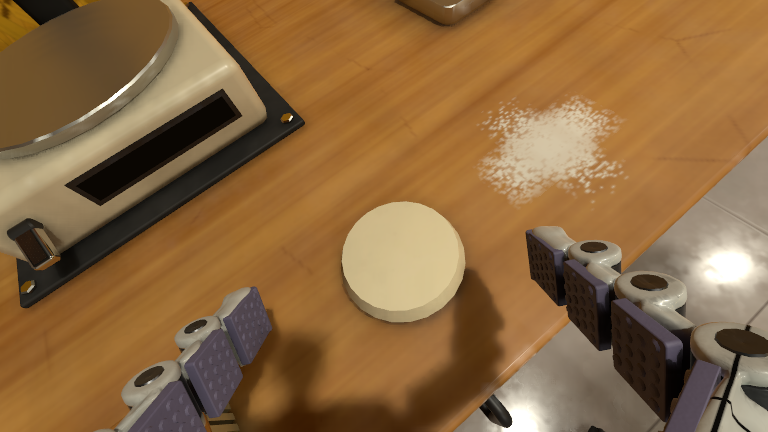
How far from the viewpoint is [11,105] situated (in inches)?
10.10

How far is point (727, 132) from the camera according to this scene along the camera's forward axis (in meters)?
0.226

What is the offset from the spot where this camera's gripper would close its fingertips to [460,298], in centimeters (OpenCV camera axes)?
(4.3, 2.2, 5.8)

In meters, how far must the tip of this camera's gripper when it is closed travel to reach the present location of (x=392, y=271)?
0.051

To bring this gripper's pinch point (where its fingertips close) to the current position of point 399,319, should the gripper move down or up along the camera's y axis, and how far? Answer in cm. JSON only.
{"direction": "down", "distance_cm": 3.1}

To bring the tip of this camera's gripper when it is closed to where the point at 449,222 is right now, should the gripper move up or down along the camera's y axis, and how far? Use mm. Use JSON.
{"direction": "up", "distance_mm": 24}

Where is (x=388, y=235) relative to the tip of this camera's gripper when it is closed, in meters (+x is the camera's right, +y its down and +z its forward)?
(-0.001, -0.016, 0.062)

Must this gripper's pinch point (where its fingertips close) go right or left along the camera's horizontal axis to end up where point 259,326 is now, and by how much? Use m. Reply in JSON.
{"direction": "left", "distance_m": 0.057}

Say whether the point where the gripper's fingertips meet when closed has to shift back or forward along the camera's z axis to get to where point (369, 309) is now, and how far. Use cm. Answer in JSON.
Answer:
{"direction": "forward", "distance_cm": 5.1}

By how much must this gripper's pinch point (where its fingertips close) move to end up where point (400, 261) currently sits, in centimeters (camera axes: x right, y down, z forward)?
(0.6, -0.2, 5.2)

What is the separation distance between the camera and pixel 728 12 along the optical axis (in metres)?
0.278

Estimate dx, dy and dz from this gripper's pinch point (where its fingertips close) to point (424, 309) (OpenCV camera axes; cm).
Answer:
(1.9, 2.4, 4.3)

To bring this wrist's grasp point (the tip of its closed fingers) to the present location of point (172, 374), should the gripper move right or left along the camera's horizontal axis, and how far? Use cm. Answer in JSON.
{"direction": "left", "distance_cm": 6.6}

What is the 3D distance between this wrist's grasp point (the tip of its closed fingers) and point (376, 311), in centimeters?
5.6

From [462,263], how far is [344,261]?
72mm

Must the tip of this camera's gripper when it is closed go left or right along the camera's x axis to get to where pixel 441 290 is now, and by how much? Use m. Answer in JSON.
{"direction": "right", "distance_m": 0.029}

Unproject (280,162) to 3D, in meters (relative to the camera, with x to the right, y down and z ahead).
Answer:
(-0.088, -0.045, 0.287)

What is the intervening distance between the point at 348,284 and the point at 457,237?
2.85 inches

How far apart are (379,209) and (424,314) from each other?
0.073 meters

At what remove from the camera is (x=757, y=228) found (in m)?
1.033
